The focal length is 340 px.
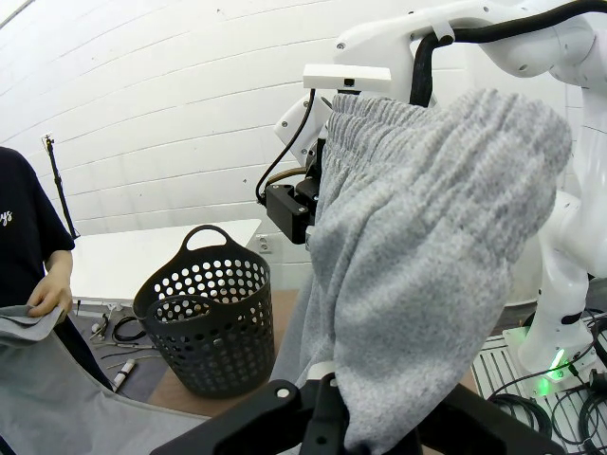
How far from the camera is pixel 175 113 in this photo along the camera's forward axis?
1.68 m

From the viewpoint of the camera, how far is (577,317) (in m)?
0.53

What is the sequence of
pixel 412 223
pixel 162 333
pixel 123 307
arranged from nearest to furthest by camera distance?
1. pixel 412 223
2. pixel 162 333
3. pixel 123 307

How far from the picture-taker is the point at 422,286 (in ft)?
0.23

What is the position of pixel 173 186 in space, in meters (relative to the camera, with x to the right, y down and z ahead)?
(-0.730, -0.258, 1.825)

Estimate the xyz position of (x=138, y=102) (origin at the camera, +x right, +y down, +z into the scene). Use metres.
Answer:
(-0.918, -0.724, 1.676)

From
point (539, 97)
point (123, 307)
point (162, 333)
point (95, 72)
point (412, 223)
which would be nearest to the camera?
point (412, 223)

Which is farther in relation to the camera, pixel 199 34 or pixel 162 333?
pixel 199 34

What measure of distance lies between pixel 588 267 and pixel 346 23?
1.51 metres

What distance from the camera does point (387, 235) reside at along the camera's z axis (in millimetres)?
79

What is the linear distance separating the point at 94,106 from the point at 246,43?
3.306ft

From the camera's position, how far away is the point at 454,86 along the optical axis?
4.889 ft

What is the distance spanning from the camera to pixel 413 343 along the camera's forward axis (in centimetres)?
7.5

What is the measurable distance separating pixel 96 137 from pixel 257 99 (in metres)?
1.05

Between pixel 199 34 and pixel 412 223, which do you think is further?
pixel 199 34

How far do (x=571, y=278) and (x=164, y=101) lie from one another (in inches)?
74.31

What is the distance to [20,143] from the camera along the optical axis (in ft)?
6.04

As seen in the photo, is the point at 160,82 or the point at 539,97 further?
the point at 160,82

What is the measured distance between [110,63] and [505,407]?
2.29m

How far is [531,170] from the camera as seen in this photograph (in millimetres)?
61

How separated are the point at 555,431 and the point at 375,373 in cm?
72.1

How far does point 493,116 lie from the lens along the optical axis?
2.64 inches

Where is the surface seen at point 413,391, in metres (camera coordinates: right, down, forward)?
(0.026, 0.037, 0.072)
